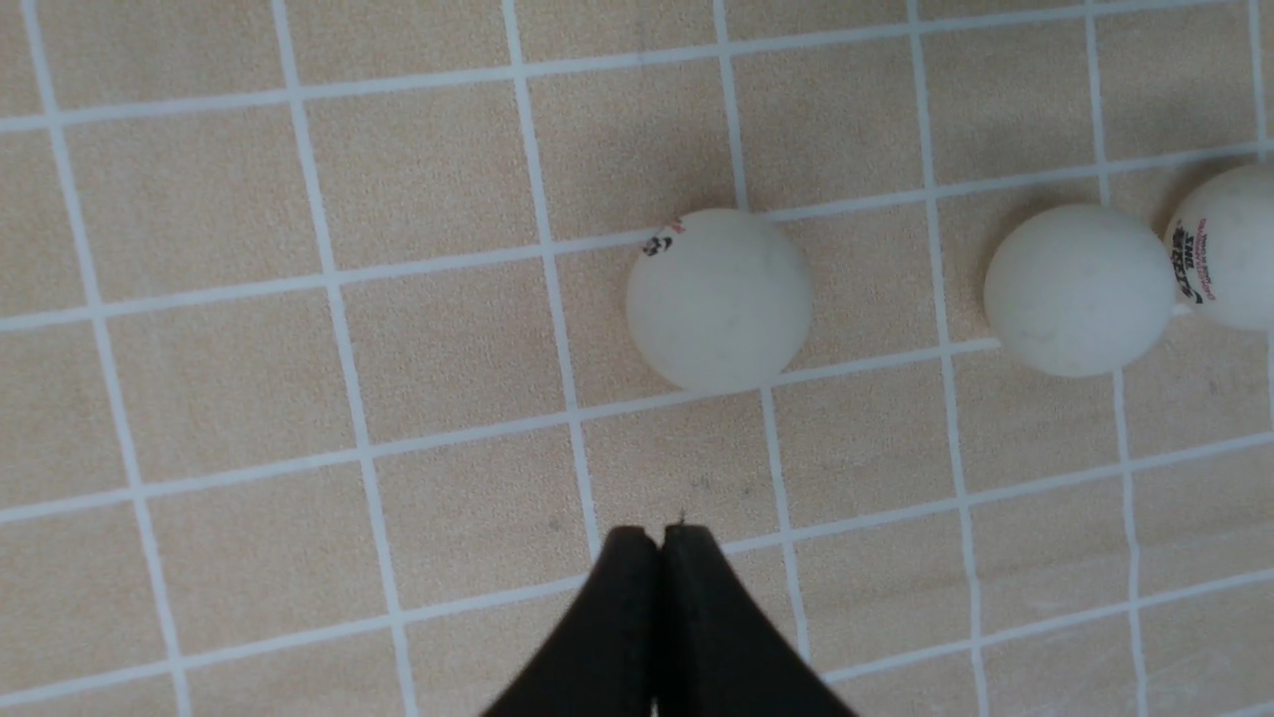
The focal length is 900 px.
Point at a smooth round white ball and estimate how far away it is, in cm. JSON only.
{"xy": [719, 280], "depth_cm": 17.5}
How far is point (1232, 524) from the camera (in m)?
0.25
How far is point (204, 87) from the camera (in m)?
0.19
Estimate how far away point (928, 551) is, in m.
0.23
